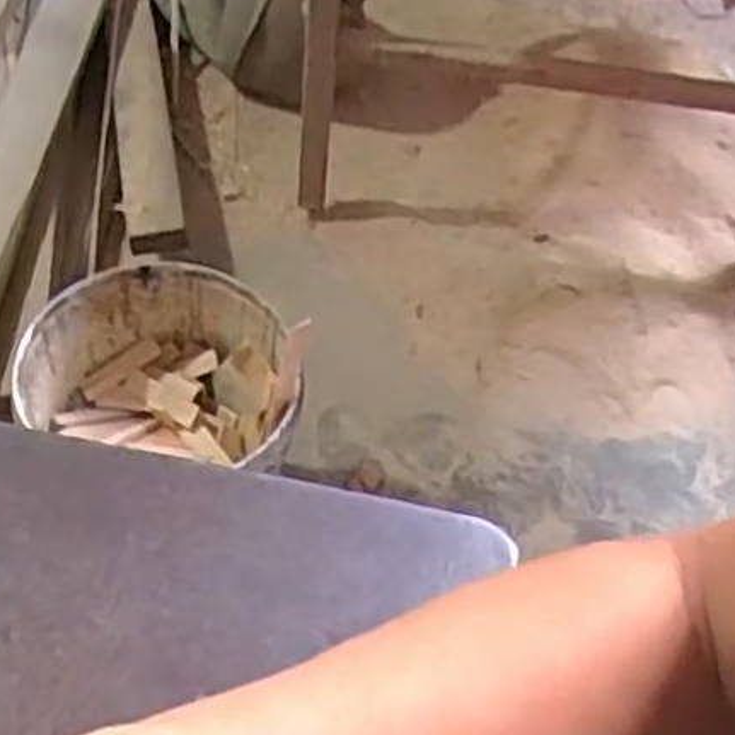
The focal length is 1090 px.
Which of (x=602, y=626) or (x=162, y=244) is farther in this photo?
(x=162, y=244)

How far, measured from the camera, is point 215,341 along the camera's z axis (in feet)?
4.053

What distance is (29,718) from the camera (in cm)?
45.7

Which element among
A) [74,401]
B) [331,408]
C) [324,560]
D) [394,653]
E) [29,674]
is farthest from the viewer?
[331,408]

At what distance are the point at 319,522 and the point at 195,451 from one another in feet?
2.223

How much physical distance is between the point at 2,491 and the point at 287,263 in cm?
107.4

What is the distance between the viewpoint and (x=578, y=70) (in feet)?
4.356

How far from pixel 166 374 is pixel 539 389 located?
51.3cm

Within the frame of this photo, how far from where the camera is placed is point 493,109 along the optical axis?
1.688 meters

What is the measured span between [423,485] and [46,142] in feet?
2.272

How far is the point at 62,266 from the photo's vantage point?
56.04 inches

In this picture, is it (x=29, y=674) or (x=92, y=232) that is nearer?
(x=29, y=674)

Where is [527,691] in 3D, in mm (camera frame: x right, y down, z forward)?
(47, 95, 322)

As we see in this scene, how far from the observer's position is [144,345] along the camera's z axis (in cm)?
125.3

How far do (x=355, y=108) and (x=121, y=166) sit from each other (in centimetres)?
38.5

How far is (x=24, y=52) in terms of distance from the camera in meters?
1.709

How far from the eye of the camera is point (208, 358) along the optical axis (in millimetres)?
1220

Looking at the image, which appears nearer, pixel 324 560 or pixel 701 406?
pixel 324 560

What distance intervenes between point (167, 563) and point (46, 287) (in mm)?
975

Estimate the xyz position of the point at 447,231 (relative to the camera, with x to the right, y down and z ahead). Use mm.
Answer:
(116, -199, 1597)

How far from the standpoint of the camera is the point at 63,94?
1556 mm

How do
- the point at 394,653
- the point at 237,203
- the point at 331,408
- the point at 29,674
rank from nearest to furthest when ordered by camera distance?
1. the point at 394,653
2. the point at 29,674
3. the point at 331,408
4. the point at 237,203

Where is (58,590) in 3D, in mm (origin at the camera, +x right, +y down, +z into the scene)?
(-141, 102, 492)
